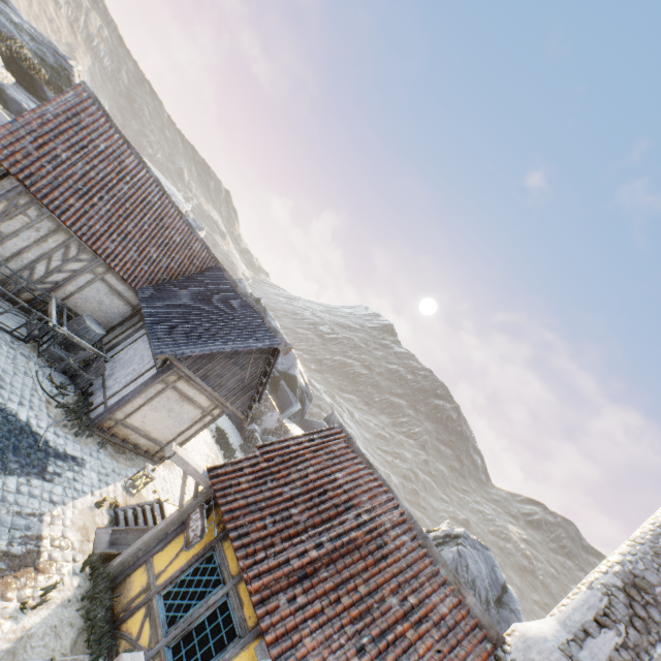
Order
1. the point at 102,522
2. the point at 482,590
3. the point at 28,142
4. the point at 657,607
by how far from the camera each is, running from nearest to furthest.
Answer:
the point at 657,607 → the point at 102,522 → the point at 28,142 → the point at 482,590

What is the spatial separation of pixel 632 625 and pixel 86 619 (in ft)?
30.6

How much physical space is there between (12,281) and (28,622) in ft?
29.5

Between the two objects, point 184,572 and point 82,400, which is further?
point 82,400

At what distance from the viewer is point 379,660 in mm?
5301

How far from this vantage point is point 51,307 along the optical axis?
10.2 metres

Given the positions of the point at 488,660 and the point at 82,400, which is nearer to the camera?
the point at 488,660

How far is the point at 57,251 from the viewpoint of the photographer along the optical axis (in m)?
10.4

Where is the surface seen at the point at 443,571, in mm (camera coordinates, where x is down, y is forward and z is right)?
(4883, 6691, 2290)

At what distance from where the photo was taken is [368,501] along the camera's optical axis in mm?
7625

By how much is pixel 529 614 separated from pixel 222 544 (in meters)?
72.4

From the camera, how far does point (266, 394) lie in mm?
25344

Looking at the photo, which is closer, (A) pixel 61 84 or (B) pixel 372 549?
(B) pixel 372 549

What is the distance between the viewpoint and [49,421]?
27.9ft

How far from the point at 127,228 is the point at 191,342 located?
5.39m

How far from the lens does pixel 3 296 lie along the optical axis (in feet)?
33.7

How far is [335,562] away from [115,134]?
584 inches

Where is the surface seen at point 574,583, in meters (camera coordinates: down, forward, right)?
(57.78, 75.62, 55.89)

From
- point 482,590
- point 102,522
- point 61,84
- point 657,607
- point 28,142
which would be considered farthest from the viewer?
point 61,84

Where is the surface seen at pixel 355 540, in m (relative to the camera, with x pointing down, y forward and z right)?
(4.27, 6.72, 0.51)

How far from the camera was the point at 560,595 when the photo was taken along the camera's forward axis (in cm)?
6669

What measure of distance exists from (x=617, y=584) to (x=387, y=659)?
4.09m

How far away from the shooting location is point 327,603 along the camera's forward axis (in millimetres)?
5758
